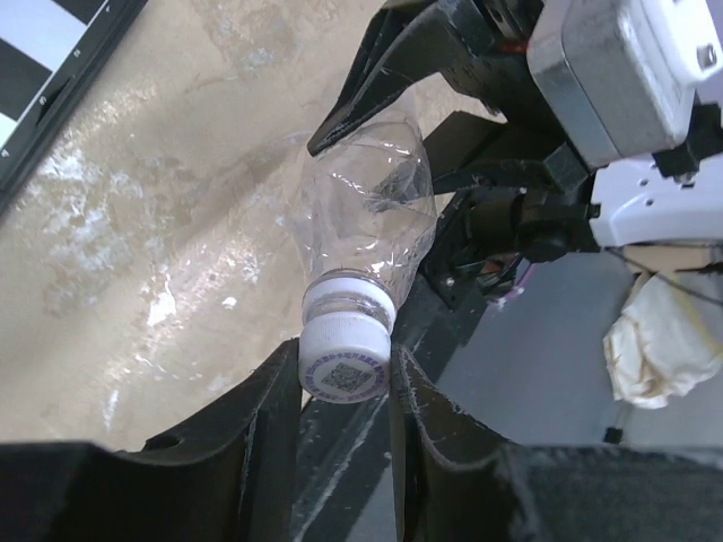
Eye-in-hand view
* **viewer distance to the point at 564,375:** 63 cm
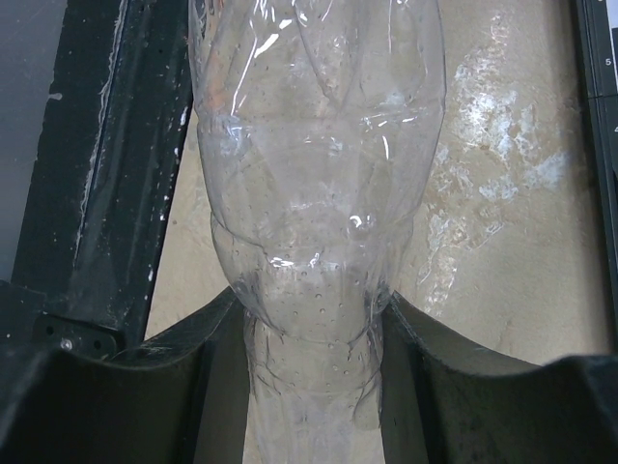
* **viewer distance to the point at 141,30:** 27 cm
